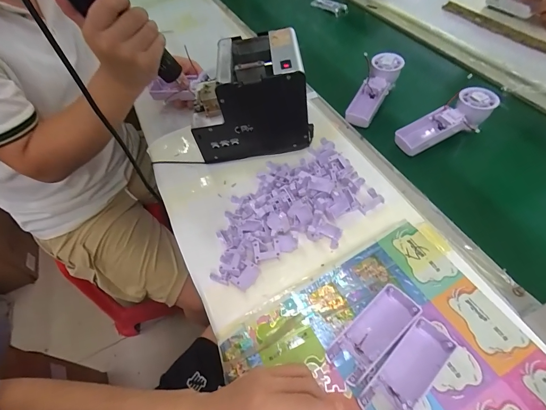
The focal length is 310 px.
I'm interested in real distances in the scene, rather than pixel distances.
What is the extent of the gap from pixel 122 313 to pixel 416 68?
3.490 ft

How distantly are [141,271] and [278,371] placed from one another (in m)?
0.452

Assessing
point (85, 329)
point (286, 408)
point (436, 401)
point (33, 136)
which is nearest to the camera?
point (286, 408)

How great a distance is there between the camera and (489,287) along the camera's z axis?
365 mm

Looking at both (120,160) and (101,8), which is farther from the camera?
(120,160)

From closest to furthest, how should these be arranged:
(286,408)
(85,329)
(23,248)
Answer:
(286,408) < (23,248) < (85,329)

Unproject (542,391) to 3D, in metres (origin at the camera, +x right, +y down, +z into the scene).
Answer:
(0.261, 0.180, 0.305)

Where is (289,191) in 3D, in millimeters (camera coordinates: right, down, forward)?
(24, -19, 452)

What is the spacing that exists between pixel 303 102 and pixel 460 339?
354mm

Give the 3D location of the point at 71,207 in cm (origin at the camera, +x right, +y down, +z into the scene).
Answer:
(-43.5, 0.6, 68.1)

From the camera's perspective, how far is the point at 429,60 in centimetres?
67.5

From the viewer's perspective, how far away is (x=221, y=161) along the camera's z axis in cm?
53.6

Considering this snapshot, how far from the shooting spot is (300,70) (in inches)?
16.48

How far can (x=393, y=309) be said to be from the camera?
1.162 ft

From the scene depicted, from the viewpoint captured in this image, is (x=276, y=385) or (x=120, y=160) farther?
(x=120, y=160)

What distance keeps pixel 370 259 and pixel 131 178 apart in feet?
1.910

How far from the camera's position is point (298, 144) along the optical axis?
20.42 inches

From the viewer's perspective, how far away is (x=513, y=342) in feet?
1.077

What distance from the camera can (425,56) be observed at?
0.688m

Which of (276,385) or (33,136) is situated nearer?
(276,385)

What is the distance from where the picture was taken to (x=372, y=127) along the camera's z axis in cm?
69.9

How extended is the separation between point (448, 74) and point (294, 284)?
56.2 centimetres

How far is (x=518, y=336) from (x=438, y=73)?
21.20 inches
